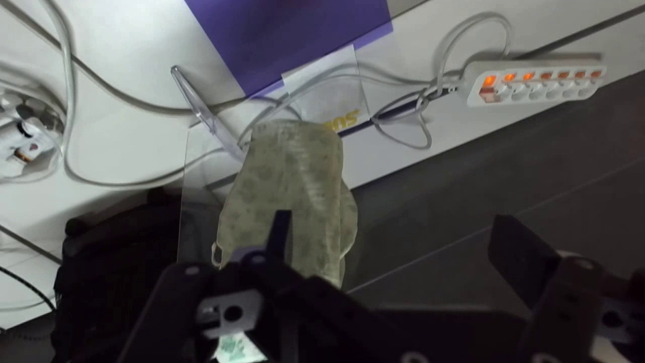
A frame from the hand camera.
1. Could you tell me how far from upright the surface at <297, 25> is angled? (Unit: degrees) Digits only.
89
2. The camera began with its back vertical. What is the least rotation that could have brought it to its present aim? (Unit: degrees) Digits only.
43
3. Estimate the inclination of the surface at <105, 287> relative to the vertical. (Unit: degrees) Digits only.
26
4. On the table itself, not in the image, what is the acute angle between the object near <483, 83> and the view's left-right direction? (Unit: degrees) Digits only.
6
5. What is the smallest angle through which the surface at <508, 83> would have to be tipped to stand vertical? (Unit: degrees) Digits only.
86
